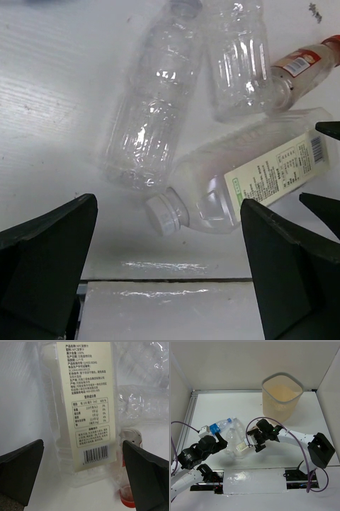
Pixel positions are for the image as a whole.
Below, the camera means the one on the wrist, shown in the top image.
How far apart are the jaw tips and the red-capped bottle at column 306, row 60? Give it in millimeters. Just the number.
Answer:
278
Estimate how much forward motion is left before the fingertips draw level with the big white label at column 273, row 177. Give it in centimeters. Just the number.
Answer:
9.2
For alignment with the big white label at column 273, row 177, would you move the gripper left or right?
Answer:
right
